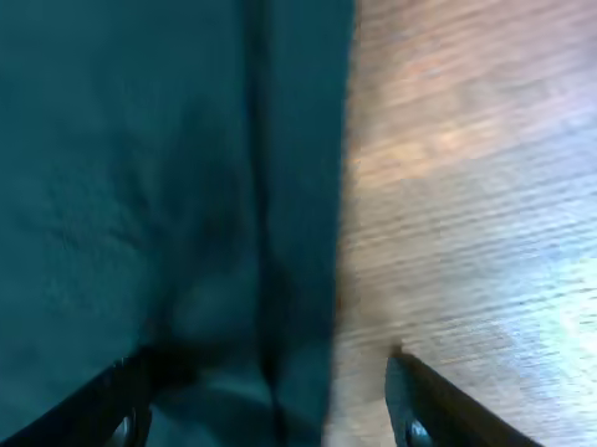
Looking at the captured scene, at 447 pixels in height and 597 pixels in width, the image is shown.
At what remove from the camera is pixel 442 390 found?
0.073 m

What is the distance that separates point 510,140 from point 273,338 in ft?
0.224

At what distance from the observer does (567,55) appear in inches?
3.14

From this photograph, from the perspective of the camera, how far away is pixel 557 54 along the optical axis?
8.0cm

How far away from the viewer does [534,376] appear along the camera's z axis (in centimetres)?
9.5

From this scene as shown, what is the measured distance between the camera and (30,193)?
0.097m

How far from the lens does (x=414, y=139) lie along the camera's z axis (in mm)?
86

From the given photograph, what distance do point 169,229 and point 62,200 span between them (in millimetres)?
29

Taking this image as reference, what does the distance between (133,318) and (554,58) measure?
0.110 m

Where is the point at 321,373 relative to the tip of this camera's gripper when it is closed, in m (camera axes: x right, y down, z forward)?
(0.011, 0.002, 0.005)

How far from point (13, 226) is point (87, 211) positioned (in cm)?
2.2

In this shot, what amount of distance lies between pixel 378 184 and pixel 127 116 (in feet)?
0.193

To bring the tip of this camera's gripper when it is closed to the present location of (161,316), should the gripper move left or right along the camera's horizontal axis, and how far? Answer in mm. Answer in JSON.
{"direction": "left", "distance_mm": 29}

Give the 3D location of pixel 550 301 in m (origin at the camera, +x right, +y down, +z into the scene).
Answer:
(0.055, 0.017, 0.091)

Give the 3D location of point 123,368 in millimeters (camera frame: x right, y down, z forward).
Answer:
(-35, 29, 78)

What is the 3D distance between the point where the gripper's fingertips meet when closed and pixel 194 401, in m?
0.027

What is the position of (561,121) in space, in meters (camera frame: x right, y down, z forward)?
(0.052, -0.020, 0.082)

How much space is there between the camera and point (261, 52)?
8.3 centimetres

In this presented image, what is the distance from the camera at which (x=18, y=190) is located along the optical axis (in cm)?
9.7

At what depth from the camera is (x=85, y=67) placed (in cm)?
8.8
